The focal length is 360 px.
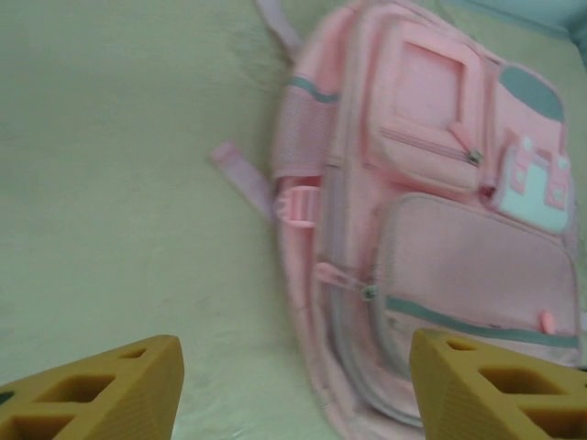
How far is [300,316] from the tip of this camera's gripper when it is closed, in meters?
0.185

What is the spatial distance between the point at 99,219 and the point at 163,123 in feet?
0.320

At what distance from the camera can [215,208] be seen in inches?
11.95

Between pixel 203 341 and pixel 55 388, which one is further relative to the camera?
pixel 203 341

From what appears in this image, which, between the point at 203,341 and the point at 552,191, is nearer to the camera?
the point at 203,341

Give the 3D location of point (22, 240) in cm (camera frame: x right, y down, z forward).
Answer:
(-18.5, 1.6, 24.4)

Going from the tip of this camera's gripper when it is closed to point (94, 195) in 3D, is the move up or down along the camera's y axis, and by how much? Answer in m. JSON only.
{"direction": "up", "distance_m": 0.051}

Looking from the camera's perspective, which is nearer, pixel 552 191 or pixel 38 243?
pixel 38 243

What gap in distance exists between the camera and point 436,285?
0.271 meters

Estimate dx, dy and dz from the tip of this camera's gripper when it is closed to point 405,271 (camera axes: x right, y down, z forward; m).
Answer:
(0.084, 0.005, 0.167)

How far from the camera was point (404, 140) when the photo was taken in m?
0.296

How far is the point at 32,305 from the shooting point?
237 mm

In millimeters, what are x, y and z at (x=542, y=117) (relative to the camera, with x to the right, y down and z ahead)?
(262, -104, 367)

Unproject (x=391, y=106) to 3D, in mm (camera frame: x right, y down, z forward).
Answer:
(86, -94, 301)

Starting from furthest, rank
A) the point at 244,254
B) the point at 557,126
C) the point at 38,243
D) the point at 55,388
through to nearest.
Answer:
the point at 557,126 → the point at 244,254 → the point at 38,243 → the point at 55,388

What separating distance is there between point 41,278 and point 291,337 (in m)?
0.190

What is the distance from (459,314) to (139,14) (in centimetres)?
37.8

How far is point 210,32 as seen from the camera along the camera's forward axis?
349 millimetres

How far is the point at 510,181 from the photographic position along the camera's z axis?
0.332 m

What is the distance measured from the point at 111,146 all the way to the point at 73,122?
1.28 inches

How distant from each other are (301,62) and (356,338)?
226 mm

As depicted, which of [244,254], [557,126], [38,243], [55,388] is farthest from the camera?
[557,126]

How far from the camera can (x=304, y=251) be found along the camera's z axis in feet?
0.921

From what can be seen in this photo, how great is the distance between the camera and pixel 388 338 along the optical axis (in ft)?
0.806

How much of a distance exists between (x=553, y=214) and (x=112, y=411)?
40.6 cm

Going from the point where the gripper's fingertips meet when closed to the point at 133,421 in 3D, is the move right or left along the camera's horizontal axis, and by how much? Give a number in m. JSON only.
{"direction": "left", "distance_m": 0.031}

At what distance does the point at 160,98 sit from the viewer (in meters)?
0.311
